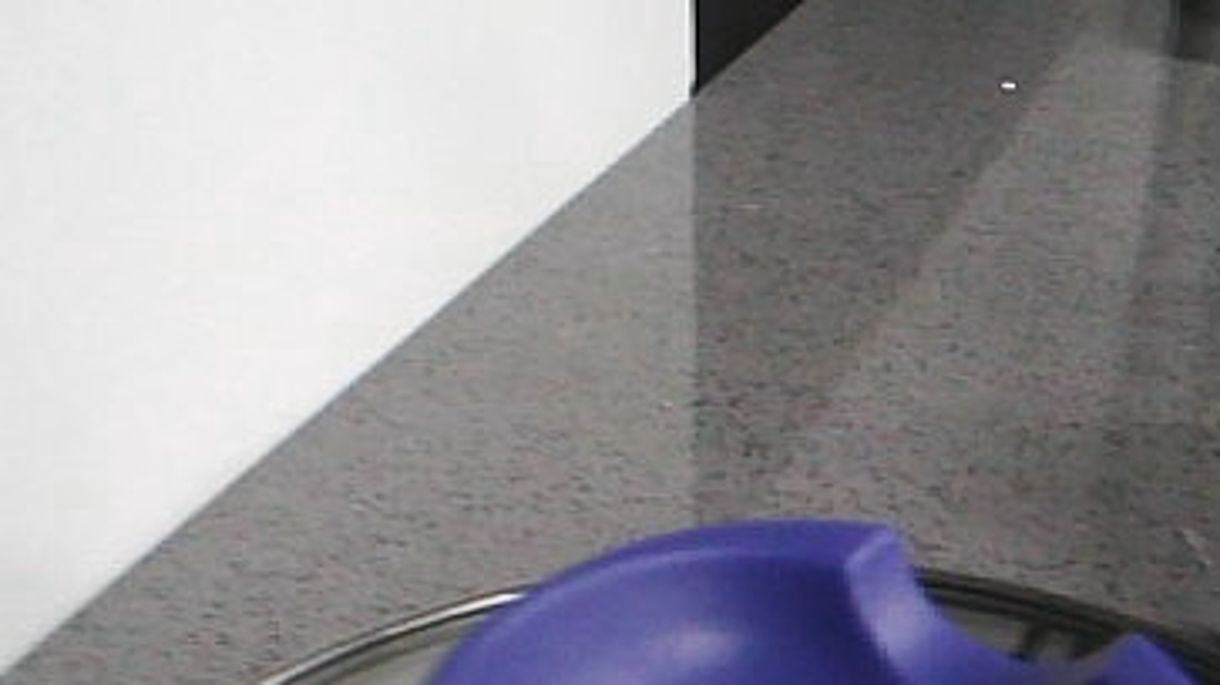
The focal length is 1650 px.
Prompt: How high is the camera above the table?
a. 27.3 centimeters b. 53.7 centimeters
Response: a.

